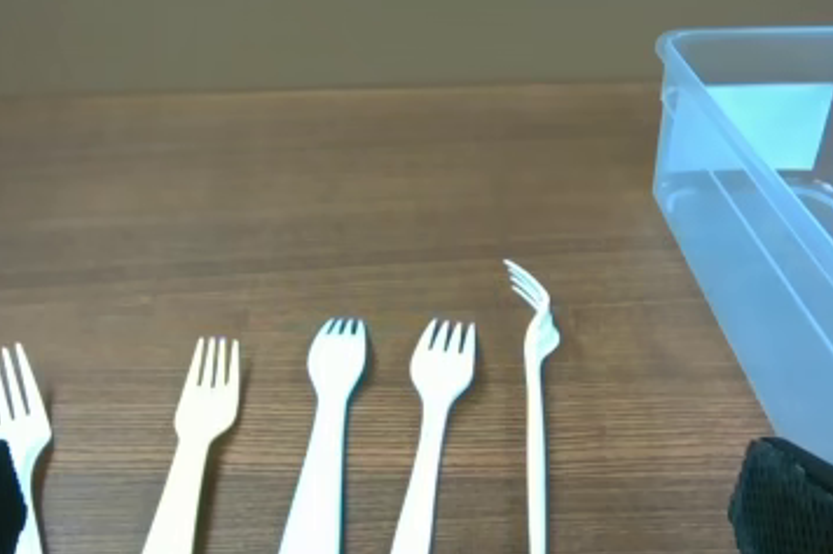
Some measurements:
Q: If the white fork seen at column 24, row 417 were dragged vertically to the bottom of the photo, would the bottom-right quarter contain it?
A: no
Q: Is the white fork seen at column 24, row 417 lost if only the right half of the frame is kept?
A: yes
